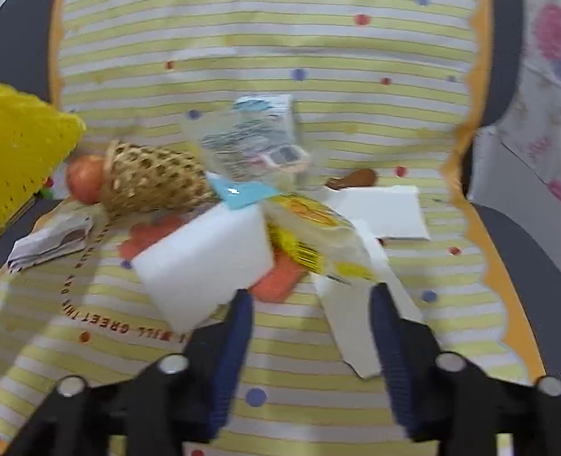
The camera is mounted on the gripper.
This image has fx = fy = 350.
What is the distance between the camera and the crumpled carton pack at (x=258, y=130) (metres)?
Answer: 0.316 metres
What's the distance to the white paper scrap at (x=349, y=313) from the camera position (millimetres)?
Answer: 281 millimetres
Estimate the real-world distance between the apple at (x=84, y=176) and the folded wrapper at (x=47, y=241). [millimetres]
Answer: 106 millimetres
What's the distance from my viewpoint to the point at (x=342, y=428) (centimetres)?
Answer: 20.4 centimetres
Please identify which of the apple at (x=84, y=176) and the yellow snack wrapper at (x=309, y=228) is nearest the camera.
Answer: the yellow snack wrapper
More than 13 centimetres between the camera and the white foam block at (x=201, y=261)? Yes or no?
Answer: yes
